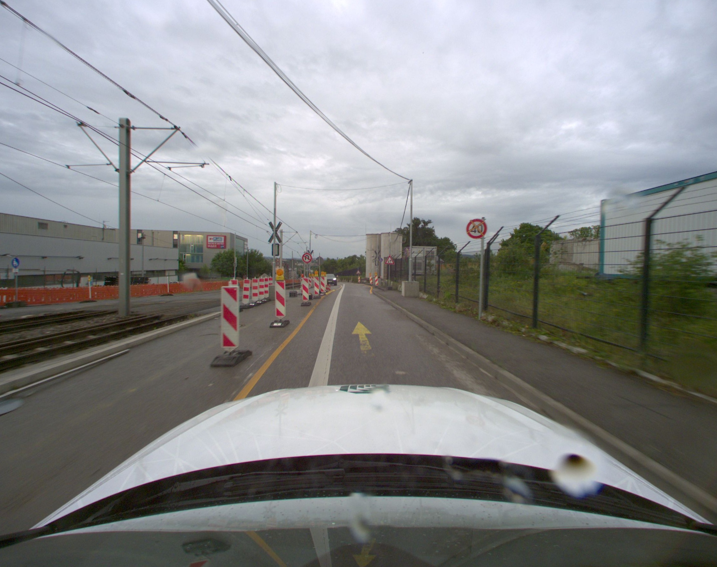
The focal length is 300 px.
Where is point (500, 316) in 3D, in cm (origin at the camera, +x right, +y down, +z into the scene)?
(389, 86, 825)

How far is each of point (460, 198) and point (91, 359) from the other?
9.17 meters

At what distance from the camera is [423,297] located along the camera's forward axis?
16409 mm

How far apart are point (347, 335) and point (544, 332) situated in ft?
14.0

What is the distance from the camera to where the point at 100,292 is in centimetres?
2471

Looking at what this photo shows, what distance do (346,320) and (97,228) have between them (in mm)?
73636

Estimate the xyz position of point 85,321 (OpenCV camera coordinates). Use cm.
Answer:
(-921, 123, 1036)

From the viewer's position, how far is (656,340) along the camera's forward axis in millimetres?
4121

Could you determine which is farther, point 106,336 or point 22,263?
point 22,263

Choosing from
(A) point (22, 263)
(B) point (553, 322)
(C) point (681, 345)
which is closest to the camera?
(C) point (681, 345)

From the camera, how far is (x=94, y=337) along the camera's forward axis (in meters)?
7.46

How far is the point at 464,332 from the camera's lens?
22.7 feet

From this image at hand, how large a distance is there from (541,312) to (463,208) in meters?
3.54

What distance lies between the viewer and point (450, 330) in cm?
722

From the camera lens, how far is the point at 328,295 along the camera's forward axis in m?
21.2

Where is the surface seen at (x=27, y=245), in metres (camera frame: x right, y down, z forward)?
(-36.62, -4.20, 33.65)

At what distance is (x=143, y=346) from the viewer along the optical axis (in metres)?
6.34

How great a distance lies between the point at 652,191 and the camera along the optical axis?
9.07 m

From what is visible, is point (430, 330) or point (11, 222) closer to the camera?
point (430, 330)

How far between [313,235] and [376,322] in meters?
28.6

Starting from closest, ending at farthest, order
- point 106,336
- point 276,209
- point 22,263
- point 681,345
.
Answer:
point 681,345 < point 106,336 < point 276,209 < point 22,263

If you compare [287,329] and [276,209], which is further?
[276,209]

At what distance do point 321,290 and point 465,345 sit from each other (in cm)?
1599
